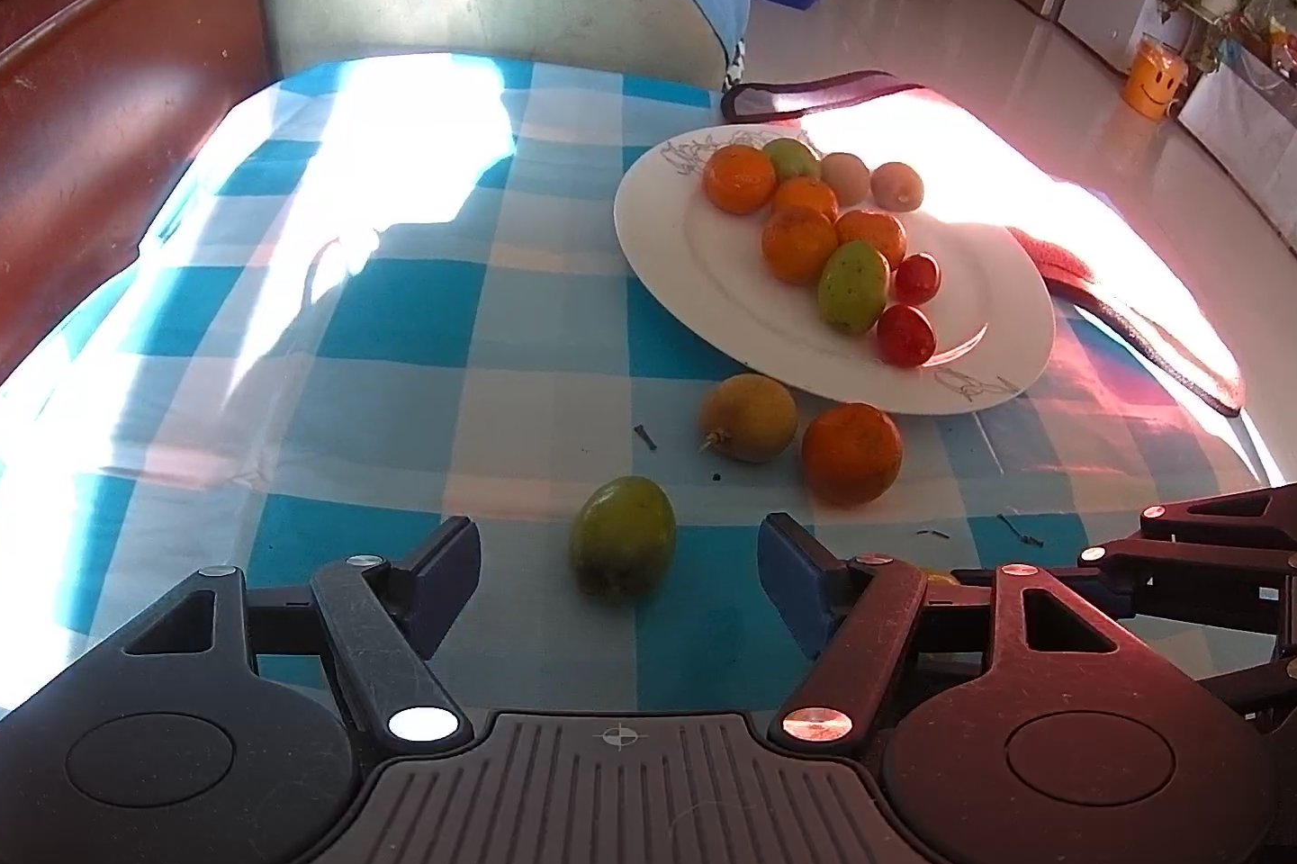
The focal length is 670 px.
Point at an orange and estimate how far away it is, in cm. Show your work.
Pixel: (853, 442)
Opposite edges: (842, 405), (862, 503)
Span in pixels = √((862 - 842)² + (503 - 405)²) = 100 px
True span ≈ 3.1 cm
Distance from the camera = focal length × true span / span in pixels = 670 × 3.1 / 100 = 20.8 cm
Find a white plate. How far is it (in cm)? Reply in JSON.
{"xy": [693, 255], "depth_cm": 27.0}
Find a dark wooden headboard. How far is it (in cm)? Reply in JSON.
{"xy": [73, 121], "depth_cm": 19.9}
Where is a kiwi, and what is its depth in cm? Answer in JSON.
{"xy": [898, 190], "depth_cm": 30.6}
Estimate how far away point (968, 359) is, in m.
0.239
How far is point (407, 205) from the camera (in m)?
0.292
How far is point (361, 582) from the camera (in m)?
0.093
